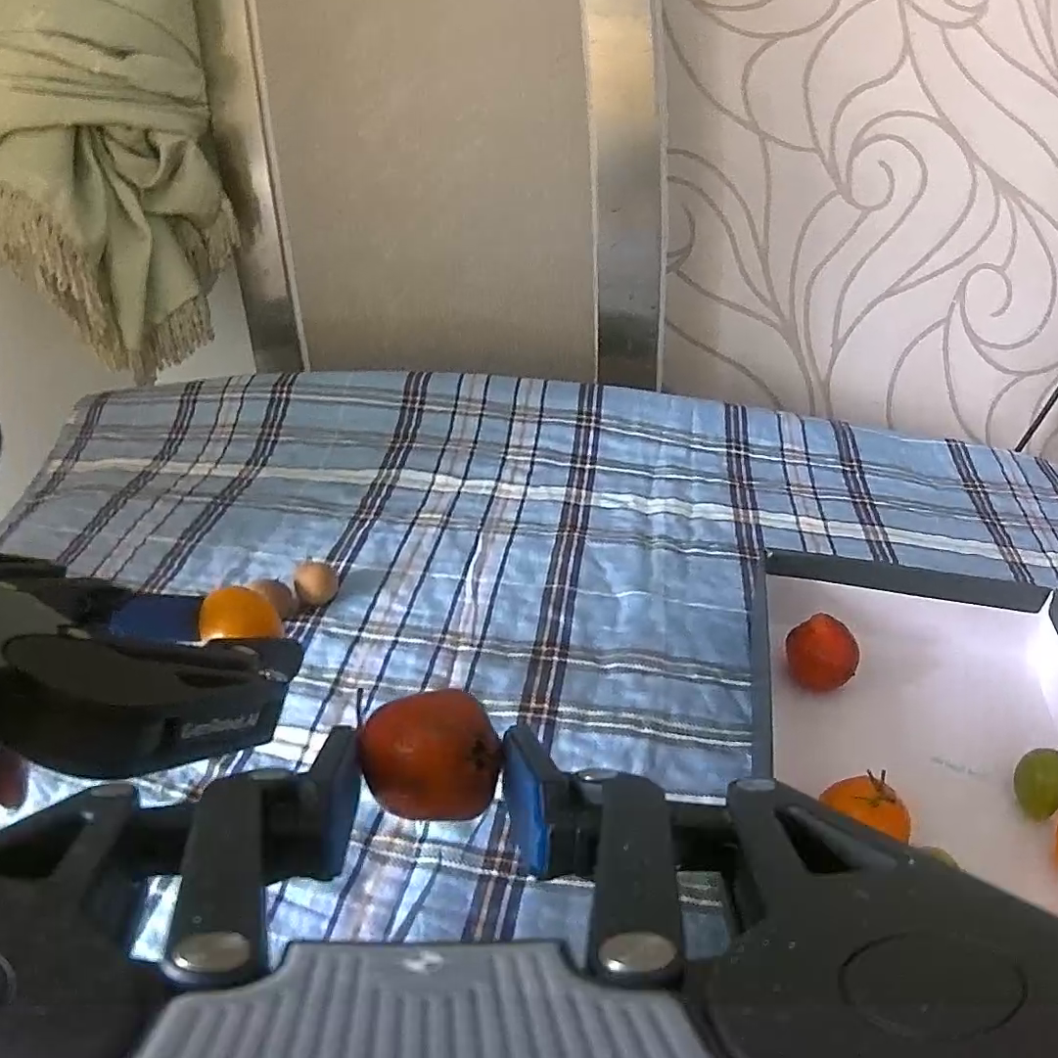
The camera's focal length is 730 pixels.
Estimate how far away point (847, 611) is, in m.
0.312
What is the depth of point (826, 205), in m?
0.496
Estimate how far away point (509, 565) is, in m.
0.398
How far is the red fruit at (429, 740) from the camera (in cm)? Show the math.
Physical span ~ 2.5 cm
Opposite edges: (426, 691), (434, 821)
Apparent span = sqrt((434 - 426)**2 + (821 - 691)**2) = 130 px
Depth = focal length * physical span / apparent span = 730 * 2.5 / 130 = 14.0 cm
